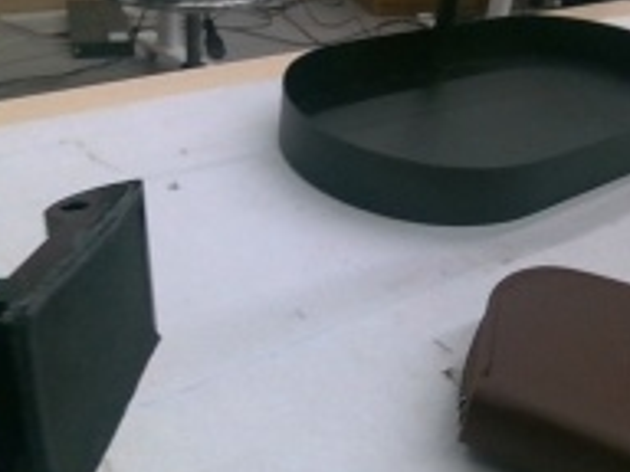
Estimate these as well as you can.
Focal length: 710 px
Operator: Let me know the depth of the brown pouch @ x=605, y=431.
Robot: The brown pouch @ x=605, y=431 has a depth from the camera of 0.188 metres.
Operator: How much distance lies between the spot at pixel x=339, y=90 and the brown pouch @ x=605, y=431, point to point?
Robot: The direct distance between the spot at pixel x=339, y=90 and the brown pouch @ x=605, y=431 works out to 0.276 metres.
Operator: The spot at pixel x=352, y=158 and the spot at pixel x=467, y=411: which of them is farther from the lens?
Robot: Given the spot at pixel x=352, y=158 and the spot at pixel x=467, y=411, the farther one from the lens is the spot at pixel x=352, y=158.
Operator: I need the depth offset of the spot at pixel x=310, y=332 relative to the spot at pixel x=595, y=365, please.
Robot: The spot at pixel x=310, y=332 is farther from the camera than the spot at pixel x=595, y=365 by 0.045 metres.
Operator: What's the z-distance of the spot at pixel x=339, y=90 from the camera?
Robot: Looking through the camera, the spot at pixel x=339, y=90 is about 0.418 metres away.
